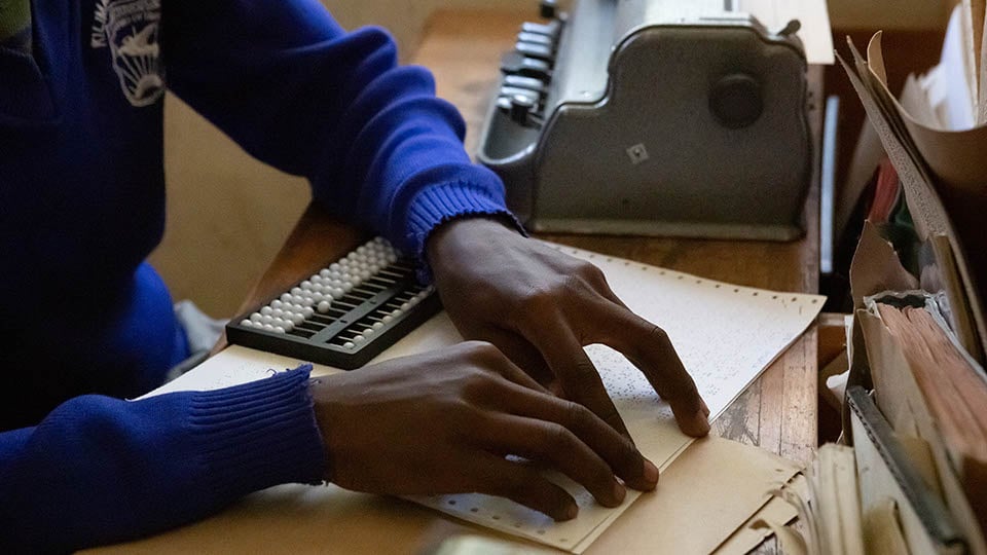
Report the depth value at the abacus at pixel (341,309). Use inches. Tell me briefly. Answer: Approximately 41.0 inches.
